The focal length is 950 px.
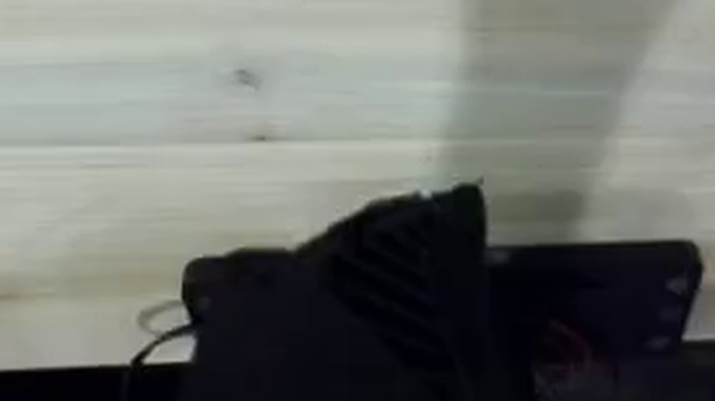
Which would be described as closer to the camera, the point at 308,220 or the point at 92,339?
the point at 308,220

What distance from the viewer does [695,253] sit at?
36.1cm

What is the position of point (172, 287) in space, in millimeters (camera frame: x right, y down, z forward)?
(-71, 34, 387)

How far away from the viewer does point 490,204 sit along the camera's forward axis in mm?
346

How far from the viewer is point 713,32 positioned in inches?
11.21

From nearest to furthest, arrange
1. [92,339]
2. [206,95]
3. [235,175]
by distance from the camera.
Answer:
1. [206,95]
2. [235,175]
3. [92,339]

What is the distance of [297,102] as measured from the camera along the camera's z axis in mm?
312

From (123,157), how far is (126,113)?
0.021 meters

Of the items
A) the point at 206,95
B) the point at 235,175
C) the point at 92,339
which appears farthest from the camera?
the point at 92,339

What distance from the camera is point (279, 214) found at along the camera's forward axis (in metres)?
0.354

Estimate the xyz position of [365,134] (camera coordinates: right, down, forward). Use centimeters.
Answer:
(0.3, -2.3, 32.2)

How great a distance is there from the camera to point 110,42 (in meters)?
0.296

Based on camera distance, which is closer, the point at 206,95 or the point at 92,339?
the point at 206,95

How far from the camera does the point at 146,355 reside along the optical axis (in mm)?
410

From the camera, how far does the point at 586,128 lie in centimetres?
31.7

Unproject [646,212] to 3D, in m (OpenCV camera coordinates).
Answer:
(0.109, 0.005, 0.349)

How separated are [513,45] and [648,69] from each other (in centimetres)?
4.6

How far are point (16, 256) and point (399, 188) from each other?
146mm

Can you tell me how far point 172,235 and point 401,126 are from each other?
10.1cm

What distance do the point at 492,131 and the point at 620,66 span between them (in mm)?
49

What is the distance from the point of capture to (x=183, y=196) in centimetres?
34.7

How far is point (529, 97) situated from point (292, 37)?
7.9 centimetres
